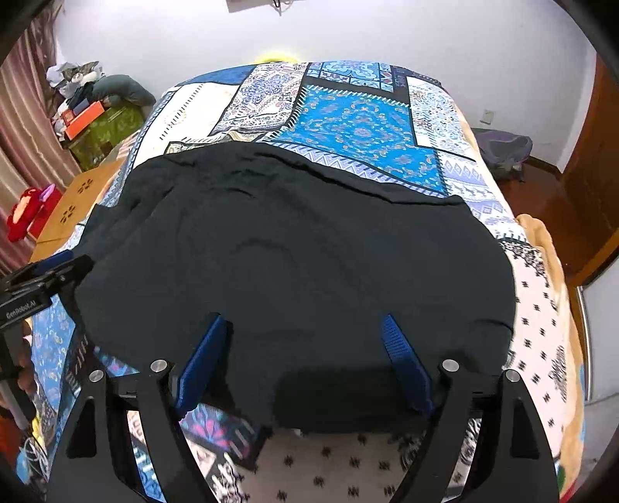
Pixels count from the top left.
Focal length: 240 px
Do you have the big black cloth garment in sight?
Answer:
yes
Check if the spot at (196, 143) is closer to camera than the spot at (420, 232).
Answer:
no
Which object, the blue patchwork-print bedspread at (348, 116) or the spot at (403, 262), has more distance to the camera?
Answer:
The blue patchwork-print bedspread at (348, 116) is the farther one.
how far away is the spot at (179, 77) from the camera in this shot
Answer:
Depth: 1.015 m.
